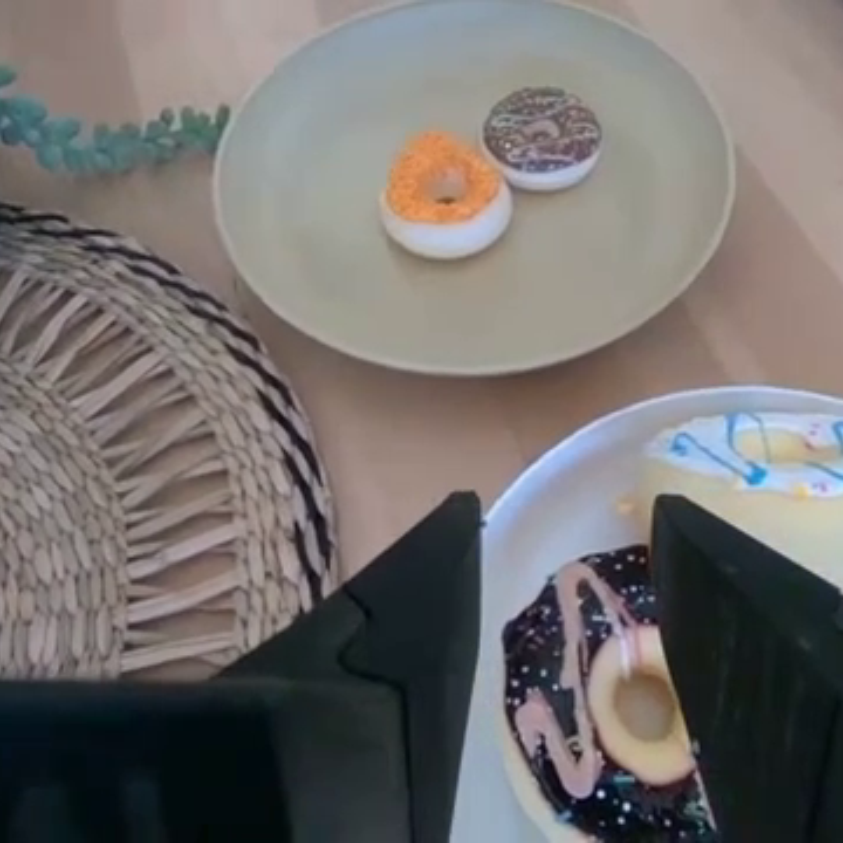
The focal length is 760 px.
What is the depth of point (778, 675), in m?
0.071
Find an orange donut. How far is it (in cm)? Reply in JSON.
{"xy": [448, 190], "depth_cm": 28.3}
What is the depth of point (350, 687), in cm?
5.3
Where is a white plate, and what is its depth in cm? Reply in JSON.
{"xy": [546, 478], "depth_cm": 23.2}
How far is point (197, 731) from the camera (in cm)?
3.5
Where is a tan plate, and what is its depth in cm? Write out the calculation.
Position in the image: (617, 258)
Opposite edges: (214, 188), (734, 188)
Apparent span = 734 - 214 = 520 px
True span ~ 19.4 cm
Distance from the camera = focal length * true span / apparent span = 760 * 19.4 / 520 = 28.4 cm
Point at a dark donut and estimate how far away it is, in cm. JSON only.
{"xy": [605, 689], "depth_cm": 19.3}
